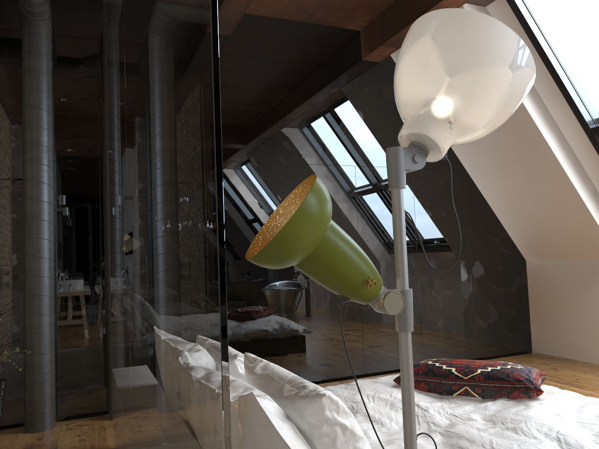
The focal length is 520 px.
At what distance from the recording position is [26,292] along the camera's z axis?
3.65 meters

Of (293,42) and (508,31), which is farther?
(293,42)

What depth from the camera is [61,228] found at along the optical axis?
157 inches

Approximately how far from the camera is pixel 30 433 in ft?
11.8

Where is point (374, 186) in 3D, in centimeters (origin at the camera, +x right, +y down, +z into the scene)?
(74, -37, 509)

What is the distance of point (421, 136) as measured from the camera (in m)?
0.92

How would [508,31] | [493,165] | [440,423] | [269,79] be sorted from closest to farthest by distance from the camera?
[508,31], [440,423], [269,79], [493,165]

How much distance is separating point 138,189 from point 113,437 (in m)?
2.17

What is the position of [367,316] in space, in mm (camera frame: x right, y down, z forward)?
(650, 879, 4951)

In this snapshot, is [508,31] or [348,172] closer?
[508,31]

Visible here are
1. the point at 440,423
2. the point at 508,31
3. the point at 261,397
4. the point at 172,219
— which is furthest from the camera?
the point at 440,423

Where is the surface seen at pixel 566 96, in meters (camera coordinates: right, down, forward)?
(2.23, -1.07, 4.33)

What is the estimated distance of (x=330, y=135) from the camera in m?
4.94

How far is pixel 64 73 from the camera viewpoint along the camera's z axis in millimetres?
4071

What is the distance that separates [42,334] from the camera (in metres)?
3.65

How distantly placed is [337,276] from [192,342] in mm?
256

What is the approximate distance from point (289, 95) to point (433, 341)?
9.23 feet

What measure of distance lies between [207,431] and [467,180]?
5.22 metres

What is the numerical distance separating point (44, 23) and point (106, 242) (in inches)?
66.0

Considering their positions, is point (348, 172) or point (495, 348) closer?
point (348, 172)

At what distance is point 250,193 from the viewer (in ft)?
15.1

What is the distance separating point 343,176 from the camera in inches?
195

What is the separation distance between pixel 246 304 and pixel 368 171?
1.76 metres
